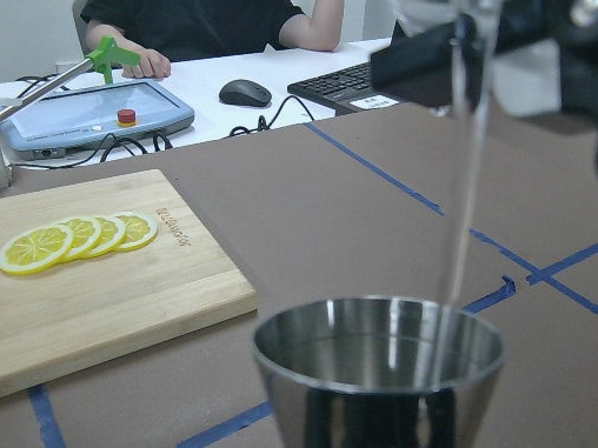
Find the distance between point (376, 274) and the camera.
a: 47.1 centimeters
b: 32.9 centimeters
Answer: a: 47.1 centimeters
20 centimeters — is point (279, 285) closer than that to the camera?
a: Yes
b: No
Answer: b: No
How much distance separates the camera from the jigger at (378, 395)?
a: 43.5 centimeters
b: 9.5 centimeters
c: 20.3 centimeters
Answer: b: 9.5 centimeters
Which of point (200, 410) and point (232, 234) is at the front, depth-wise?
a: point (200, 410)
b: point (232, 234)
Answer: a: point (200, 410)
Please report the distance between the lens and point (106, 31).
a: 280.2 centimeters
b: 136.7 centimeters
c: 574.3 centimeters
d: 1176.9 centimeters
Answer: b: 136.7 centimeters
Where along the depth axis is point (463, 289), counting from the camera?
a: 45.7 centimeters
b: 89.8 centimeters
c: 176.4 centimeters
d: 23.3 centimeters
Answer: a: 45.7 centimeters
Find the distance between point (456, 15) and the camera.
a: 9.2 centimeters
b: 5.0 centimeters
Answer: a: 9.2 centimeters
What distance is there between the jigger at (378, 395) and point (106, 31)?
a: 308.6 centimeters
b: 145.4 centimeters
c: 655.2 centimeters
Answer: b: 145.4 centimeters
